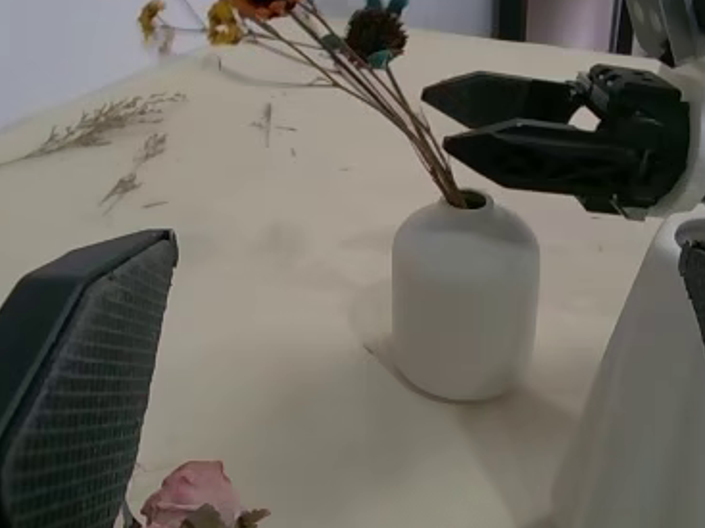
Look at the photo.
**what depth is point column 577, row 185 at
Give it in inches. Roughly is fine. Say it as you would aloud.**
thirteen inches

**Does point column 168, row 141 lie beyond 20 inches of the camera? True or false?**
true

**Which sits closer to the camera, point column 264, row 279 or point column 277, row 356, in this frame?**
point column 277, row 356

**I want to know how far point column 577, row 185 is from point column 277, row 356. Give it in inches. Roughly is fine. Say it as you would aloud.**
seven inches

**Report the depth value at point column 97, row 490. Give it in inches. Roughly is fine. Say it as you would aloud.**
three inches

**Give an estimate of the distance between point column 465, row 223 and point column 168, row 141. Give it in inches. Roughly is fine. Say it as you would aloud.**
fifteen inches

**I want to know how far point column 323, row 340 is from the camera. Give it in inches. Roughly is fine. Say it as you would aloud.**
seventeen inches

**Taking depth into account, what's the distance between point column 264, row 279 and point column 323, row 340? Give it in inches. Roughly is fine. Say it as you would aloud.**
three inches

